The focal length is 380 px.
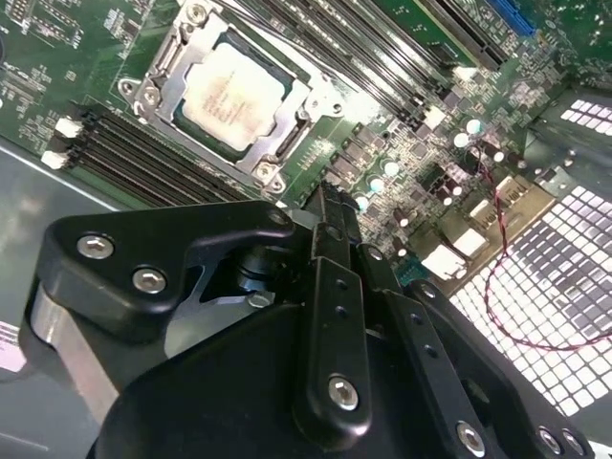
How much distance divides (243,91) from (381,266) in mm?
120

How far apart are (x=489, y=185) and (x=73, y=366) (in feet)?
0.72

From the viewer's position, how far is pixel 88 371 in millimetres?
65

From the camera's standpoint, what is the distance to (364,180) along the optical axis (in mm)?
226

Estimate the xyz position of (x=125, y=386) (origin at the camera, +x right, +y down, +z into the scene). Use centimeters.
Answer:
(-2.9, 2.6, 6.1)

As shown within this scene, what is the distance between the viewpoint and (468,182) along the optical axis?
227mm

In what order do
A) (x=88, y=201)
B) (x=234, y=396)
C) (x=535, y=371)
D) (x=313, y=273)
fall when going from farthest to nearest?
1. (x=88, y=201)
2. (x=535, y=371)
3. (x=313, y=273)
4. (x=234, y=396)

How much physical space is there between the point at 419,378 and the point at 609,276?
0.14 metres

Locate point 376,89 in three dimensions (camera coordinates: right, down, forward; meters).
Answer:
(0.038, -0.073, 0.199)

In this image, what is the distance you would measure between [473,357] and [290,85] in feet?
0.50

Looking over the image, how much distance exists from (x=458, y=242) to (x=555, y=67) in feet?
0.35

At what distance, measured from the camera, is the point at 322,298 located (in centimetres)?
8.4

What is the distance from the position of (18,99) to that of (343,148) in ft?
0.56

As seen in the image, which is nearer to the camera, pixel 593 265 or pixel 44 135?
pixel 593 265

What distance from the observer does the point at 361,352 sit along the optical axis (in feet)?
0.24

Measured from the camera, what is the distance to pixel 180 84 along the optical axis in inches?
7.39

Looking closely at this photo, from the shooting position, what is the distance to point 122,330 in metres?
0.07

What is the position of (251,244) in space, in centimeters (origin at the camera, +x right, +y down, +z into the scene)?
(-1.4, 0.4, 10.2)

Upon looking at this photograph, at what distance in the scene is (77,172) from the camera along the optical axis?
21.2cm

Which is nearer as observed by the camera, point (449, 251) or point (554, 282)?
point (554, 282)

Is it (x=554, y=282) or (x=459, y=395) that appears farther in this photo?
(x=554, y=282)

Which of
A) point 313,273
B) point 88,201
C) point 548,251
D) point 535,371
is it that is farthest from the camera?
point 88,201

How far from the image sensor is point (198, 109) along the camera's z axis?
19.3 cm
